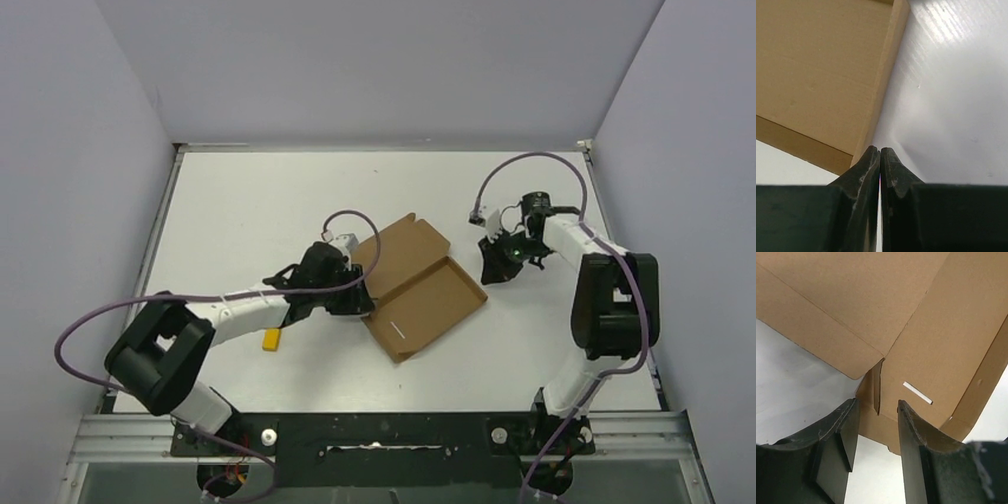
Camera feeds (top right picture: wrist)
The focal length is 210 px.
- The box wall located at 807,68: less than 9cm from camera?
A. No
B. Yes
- A
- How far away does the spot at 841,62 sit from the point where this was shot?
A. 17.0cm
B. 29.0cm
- A
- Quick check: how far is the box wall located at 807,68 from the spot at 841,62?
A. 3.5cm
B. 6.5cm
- A
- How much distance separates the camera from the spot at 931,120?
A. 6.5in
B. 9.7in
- A
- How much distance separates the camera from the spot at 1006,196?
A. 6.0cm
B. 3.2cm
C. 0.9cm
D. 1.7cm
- B
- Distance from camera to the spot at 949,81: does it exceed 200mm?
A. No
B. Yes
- A
